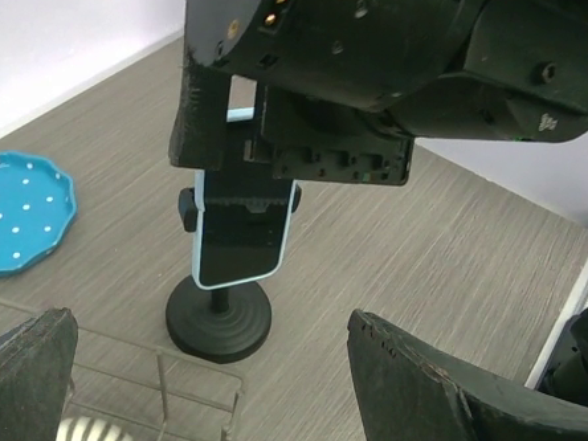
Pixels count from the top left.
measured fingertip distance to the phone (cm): 25
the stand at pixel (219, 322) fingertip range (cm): 39
